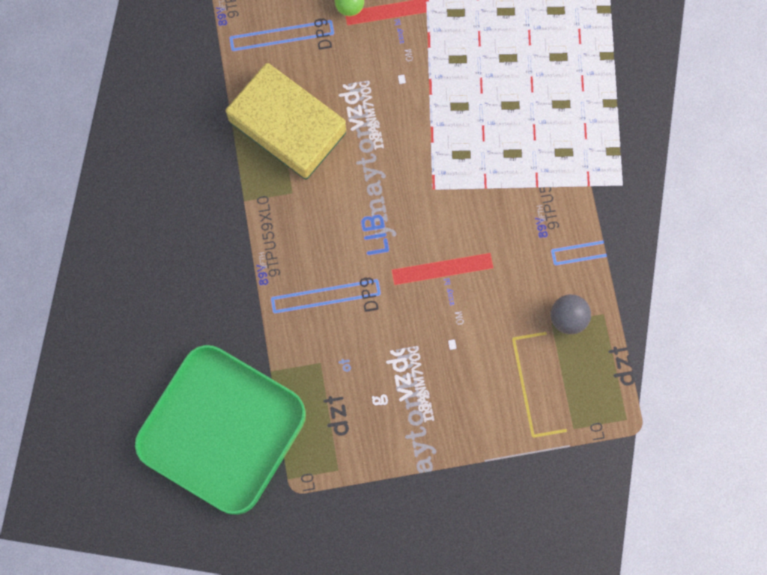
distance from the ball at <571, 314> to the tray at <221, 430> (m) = 0.39
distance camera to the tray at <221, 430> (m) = 1.41
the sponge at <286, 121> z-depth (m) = 1.45
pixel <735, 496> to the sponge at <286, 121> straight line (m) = 1.07
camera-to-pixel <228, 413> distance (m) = 1.41
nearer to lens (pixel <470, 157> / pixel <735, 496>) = pixel <470, 157>
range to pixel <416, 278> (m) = 1.45
